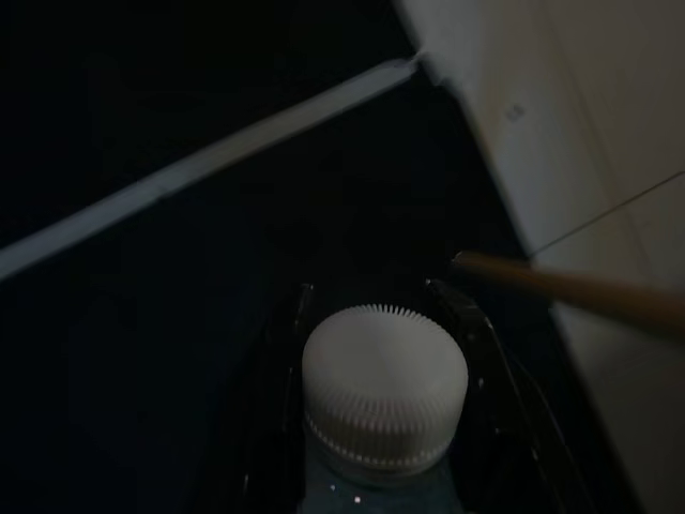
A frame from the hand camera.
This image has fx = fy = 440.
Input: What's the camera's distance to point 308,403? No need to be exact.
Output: Roughly 7 cm
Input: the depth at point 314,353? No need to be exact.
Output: Roughly 7 cm
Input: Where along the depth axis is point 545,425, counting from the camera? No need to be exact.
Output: Roughly 6 cm
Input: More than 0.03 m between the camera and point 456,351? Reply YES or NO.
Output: YES
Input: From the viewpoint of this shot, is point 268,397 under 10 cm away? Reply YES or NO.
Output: YES
